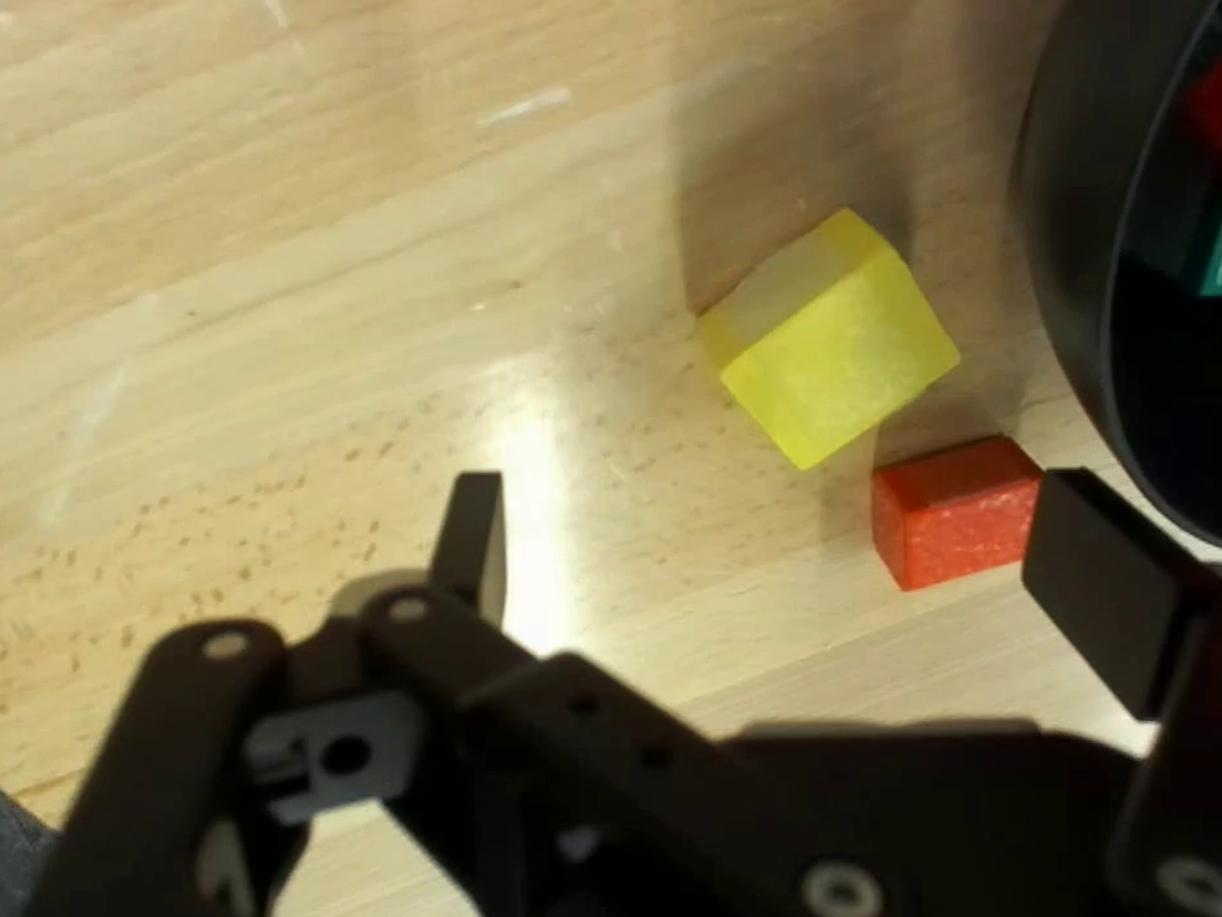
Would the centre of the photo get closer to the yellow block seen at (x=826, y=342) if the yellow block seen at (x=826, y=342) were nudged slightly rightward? no
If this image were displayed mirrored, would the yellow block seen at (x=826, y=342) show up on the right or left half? left
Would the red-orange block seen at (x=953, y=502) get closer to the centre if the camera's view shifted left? no
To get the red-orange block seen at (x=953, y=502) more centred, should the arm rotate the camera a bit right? yes
